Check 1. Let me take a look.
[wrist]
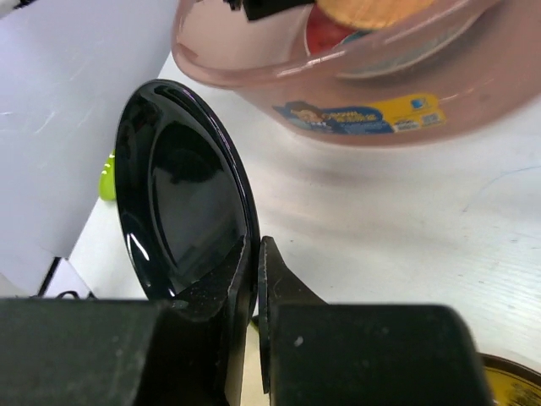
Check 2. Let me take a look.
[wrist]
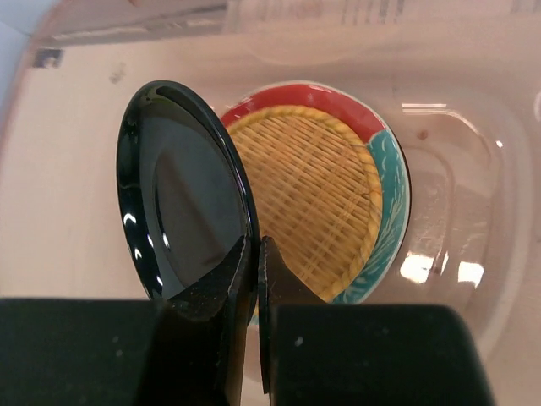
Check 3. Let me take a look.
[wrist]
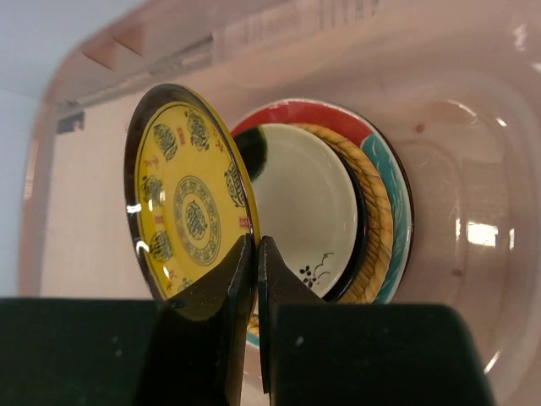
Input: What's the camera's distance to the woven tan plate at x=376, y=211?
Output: 22.7 cm
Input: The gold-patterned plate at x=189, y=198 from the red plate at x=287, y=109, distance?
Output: 13.1 cm
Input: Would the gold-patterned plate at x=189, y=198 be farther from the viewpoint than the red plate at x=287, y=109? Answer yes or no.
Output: No
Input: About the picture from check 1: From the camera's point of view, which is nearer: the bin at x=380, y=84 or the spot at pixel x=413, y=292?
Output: The bin at x=380, y=84
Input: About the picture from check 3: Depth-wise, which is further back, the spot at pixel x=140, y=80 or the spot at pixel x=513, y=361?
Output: The spot at pixel x=140, y=80
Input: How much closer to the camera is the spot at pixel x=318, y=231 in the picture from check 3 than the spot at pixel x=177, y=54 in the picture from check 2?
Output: 17.3 cm
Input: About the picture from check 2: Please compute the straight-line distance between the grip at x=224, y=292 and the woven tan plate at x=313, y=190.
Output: 18.7 cm
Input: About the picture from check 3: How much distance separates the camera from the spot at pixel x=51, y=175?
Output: 66.1 cm
